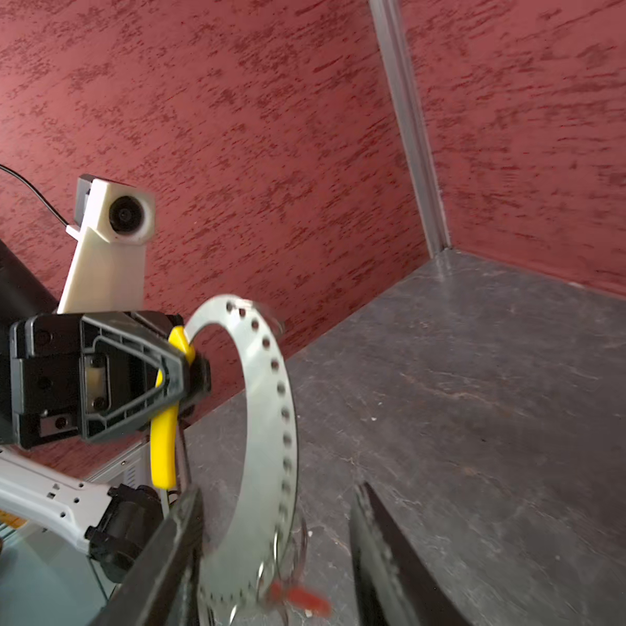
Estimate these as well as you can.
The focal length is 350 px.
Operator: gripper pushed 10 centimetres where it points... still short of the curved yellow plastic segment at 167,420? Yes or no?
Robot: no
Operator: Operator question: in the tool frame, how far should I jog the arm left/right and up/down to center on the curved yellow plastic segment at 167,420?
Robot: left: 4.9 centimetres, down: 4.0 centimetres
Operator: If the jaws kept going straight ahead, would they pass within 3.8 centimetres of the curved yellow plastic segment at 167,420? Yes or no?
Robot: no
